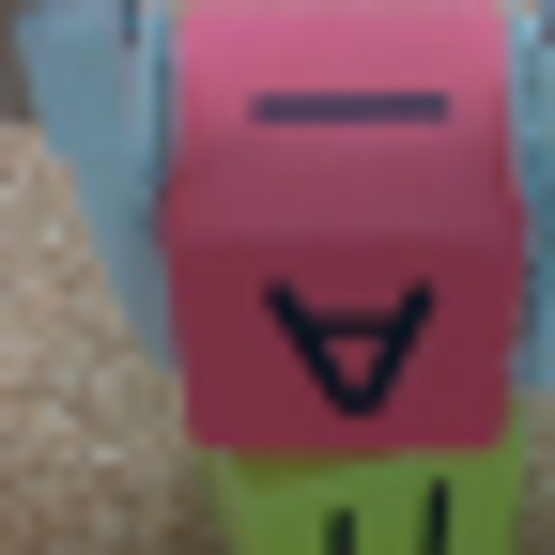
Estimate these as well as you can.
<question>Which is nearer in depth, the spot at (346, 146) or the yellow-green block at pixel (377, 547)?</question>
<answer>The spot at (346, 146)</answer>
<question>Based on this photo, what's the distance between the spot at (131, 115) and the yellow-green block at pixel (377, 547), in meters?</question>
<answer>Roughly 0.064 meters</answer>
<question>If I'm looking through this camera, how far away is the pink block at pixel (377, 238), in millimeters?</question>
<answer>Roughly 159 millimeters</answer>
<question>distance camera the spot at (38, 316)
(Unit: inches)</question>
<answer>Roughly 9.5 inches</answer>
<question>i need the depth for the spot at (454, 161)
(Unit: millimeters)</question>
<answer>Roughly 163 millimeters</answer>
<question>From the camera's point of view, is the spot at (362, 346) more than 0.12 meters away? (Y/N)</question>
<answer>Y</answer>
